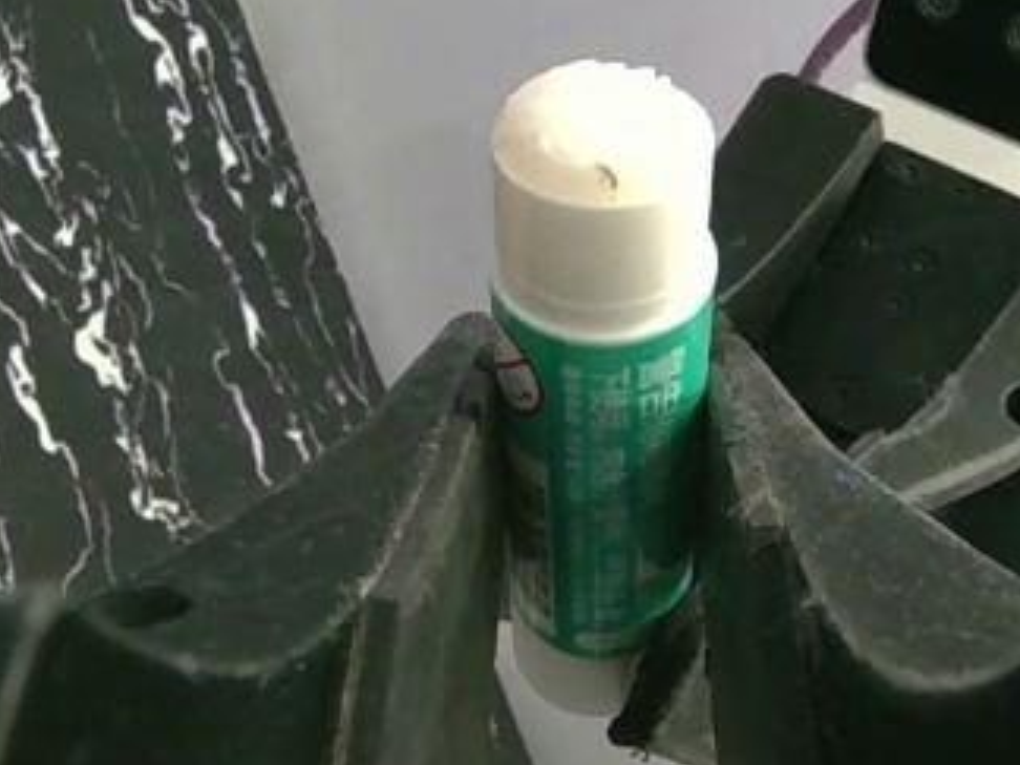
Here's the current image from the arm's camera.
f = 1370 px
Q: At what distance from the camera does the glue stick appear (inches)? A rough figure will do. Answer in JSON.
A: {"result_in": 4}
